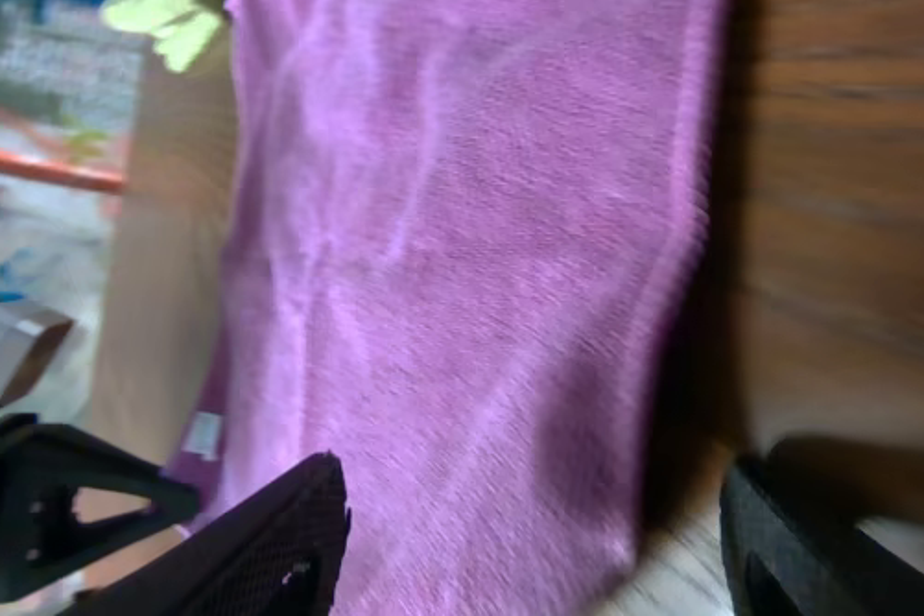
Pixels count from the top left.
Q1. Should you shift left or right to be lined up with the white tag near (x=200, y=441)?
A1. In this image, the white tag near (x=200, y=441) sits on the gripper's left.

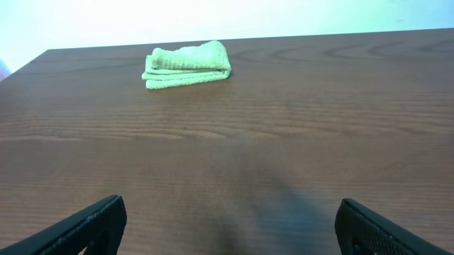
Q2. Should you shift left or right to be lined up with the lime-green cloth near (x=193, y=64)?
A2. In this image, the lime-green cloth near (x=193, y=64) sits on the gripper's left.

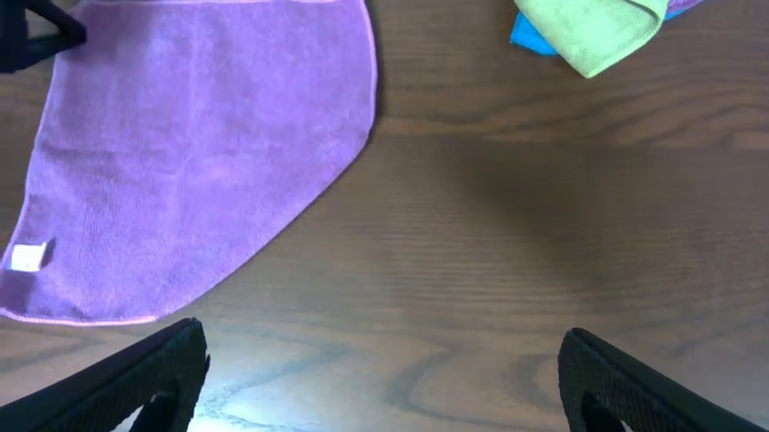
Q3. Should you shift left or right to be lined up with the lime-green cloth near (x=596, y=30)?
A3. In this image, the lime-green cloth near (x=596, y=30) sits on the gripper's right.

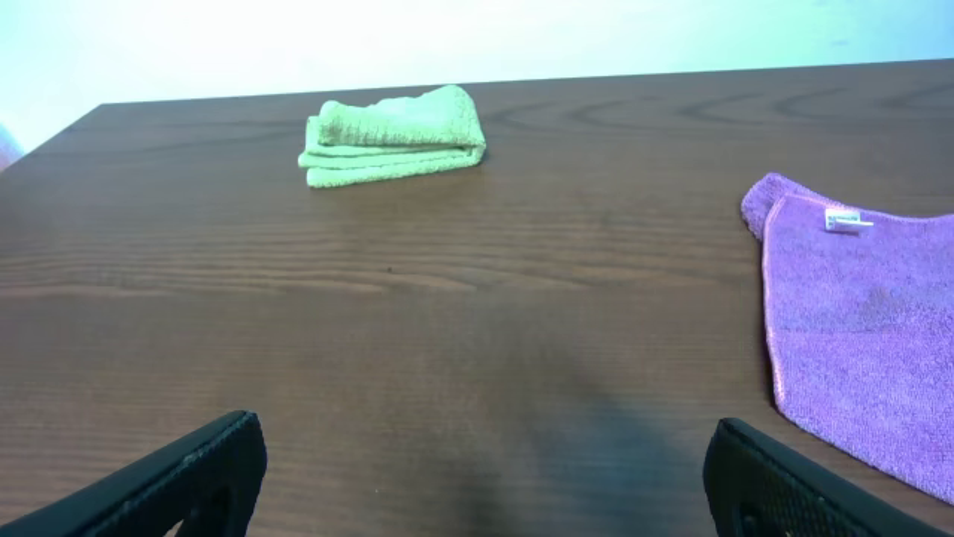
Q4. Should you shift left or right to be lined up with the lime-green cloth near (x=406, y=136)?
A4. In this image, the lime-green cloth near (x=406, y=136) sits on the gripper's left.

